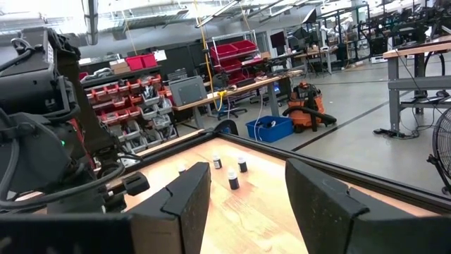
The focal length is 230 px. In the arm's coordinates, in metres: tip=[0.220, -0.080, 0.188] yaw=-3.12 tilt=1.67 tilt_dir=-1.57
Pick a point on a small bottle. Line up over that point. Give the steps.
Small bottle: at (234, 183)
Spot straight below the gripper: below the picture
Offset right in the picture ≈ -0.041 m
Offset up in the picture ≈ 0.324 m
Picture right, in the arm's axes = (cos(yaw), sin(yaw)) = (cos(-3.12), sin(-3.12)) = (-1.000, -0.022)
Picture up, in the arm's axes = (-sin(yaw), cos(yaw)) = (0.022, -1.000)
Move = offset right · picture right + offset up · picture up = -0.041 · (-1.000, -0.022) + 0.324 · (0.022, -1.000) = (0.048, -0.323) m
Goal = tip + move = (0.220, -0.080) + (0.048, -0.323) = (0.268, -0.403) m
Length of the move = √(0.048² + (-0.323)²) = 0.327 m
Lined up before moving (within 0.02 m)? 0.327 ≥ 0.02, so no
